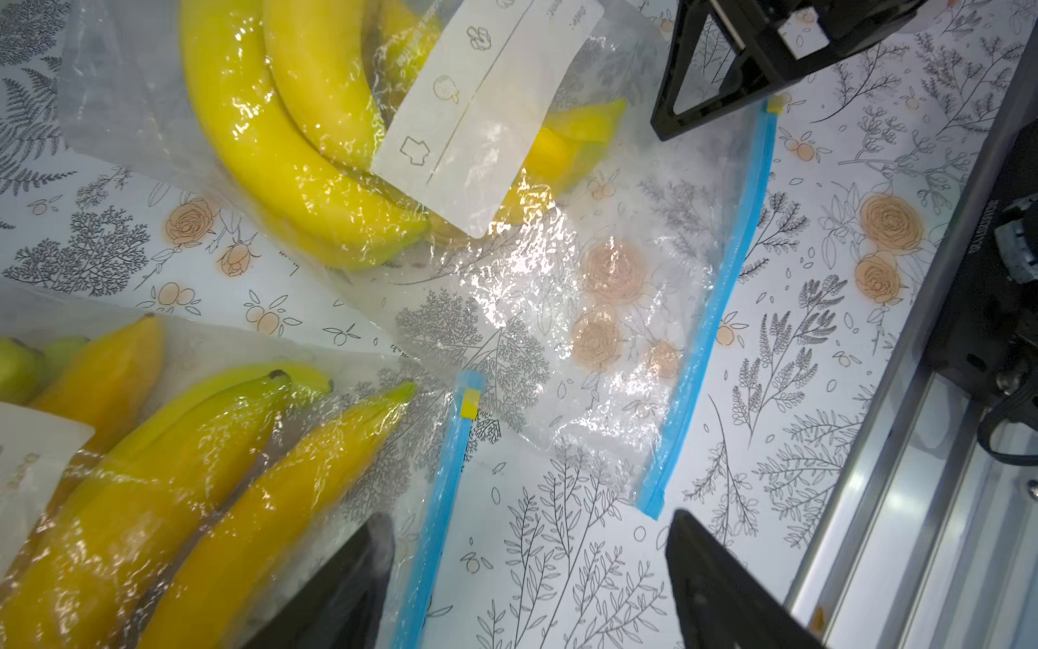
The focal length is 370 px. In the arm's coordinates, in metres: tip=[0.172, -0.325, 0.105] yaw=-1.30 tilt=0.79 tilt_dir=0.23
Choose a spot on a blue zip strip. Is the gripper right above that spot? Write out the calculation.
Blue zip strip: at (686, 393)
Spot straight below the gripper: (518, 492)
Error right in the image ~ 0.092 m
Error up in the image ~ 0.046 m
Image right, in the arm's axes = (cos(yaw), sin(yaw)) = (cos(-1.30), sin(-1.30)) = (0.267, -0.964)
Image up, in the arm's axes = (-sin(yaw), cos(yaw)) = (0.964, 0.267)
Move = error right * image right + error up * image up = 0.092 * (0.267, -0.964) + 0.046 * (0.964, 0.267) = (0.069, -0.076) m
New position = tip + move = (0.172, -0.325) + (0.069, -0.076) = (0.241, -0.401) m
Distance to move = sqrt(0.069**2 + (-0.076)**2) = 0.103 m
Lined up (within 0.02 m)? 0.103 >= 0.02, so no
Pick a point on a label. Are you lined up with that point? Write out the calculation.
Label: at (473, 109)
Spot straight below the gripper: (518, 492)
Error right in the image ~ -0.020 m
Error up in the image ~ 0.151 m
Image right, in the arm's axes = (cos(yaw), sin(yaw)) = (cos(-1.30), sin(-1.30)) = (0.267, -0.964)
Image up, in the arm's axes = (-sin(yaw), cos(yaw)) = (0.964, 0.267)
Move = error right * image right + error up * image up = -0.020 * (0.267, -0.964) + 0.151 * (0.964, 0.267) = (0.140, 0.060) m
New position = tip + move = (0.172, -0.325) + (0.140, 0.060) = (0.312, -0.265) m
Distance to move = sqrt(0.140**2 + 0.060**2) = 0.152 m
Lined up (within 0.02 m)? 0.152 >= 0.02, so no
